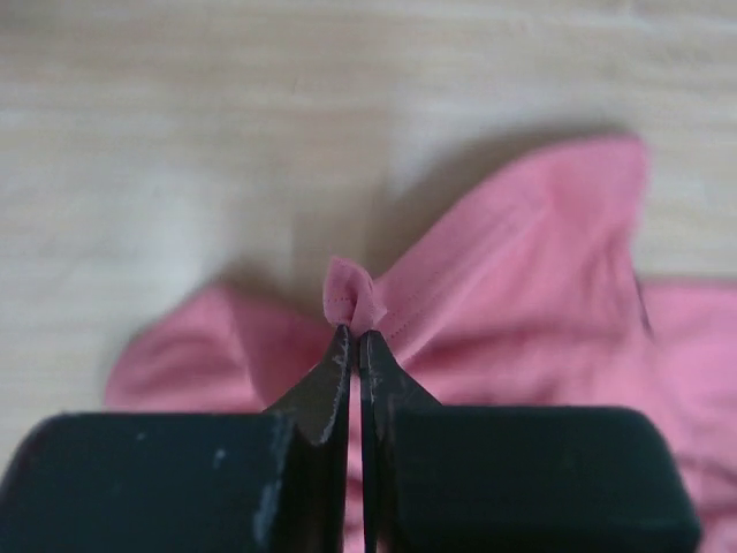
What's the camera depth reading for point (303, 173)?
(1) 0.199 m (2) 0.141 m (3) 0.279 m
(1) 0.199 m
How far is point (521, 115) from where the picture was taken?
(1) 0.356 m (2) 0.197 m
(2) 0.197 m
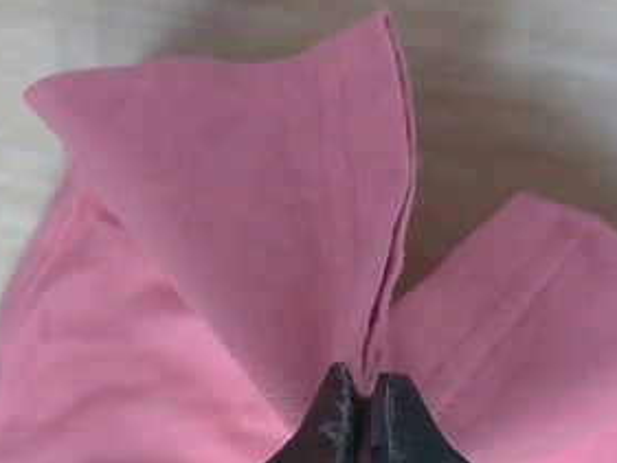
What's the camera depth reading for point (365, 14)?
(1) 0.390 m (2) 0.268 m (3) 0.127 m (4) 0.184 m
(2) 0.268 m
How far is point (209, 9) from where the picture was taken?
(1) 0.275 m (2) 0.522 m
(1) 0.275 m
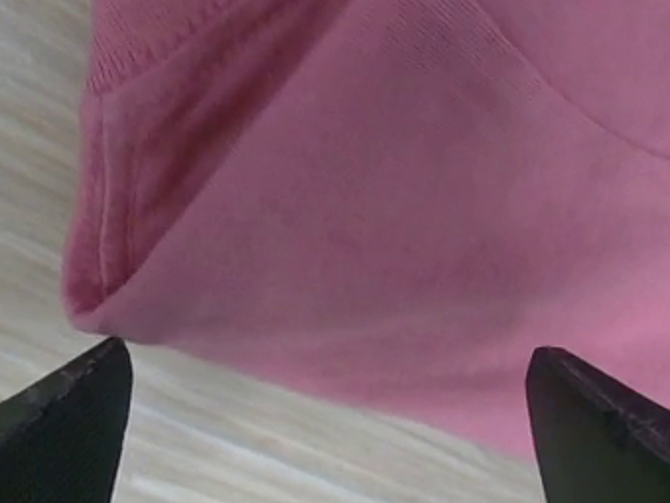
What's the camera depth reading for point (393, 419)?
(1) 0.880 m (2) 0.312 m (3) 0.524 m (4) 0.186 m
(4) 0.186 m
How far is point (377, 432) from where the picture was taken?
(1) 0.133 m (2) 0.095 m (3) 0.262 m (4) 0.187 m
(4) 0.187 m
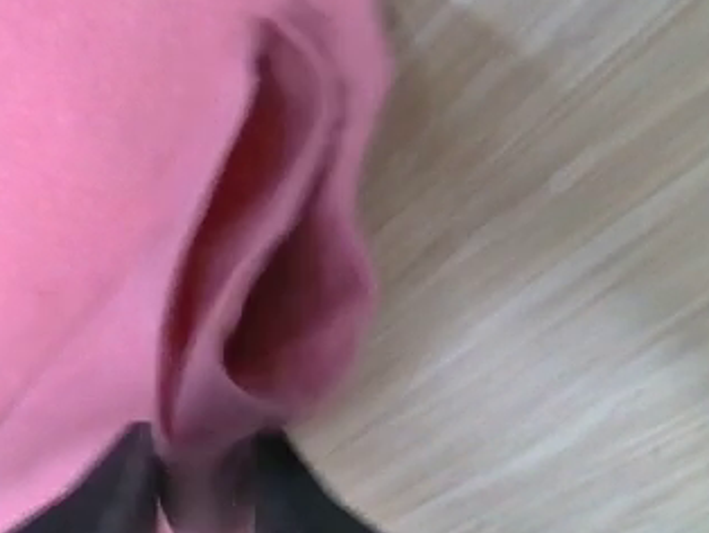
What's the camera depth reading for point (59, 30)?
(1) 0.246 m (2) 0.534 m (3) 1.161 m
(1) 0.246 m
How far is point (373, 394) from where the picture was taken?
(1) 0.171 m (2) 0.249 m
(2) 0.249 m
